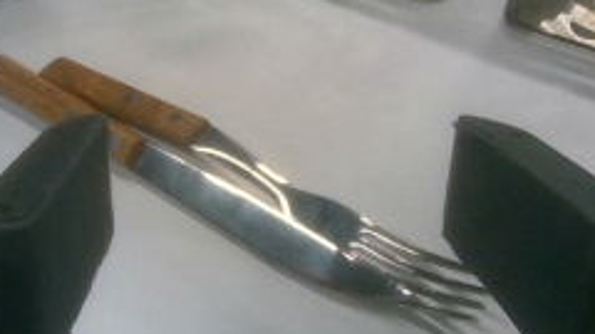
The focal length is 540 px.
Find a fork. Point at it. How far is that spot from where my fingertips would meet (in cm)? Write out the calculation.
Where the fingertips would meet: at (272, 143), depth ≈ 11.2 cm
Fork: at (306, 231), depth ≈ 17.6 cm
Forward = object depth − fingertip depth = 17.6 − 11.2 = 6.4 cm
Right of the fingertips ≈ 1.6 cm
Down from the fingertips ≈ 3.3 cm
Distance = √(forward² + right² + down²) = √(6.4² + 1.6² + 3.3²) = 7.4 cm
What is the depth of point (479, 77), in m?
0.221
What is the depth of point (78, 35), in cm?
28.1
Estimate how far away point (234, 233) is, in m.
0.182
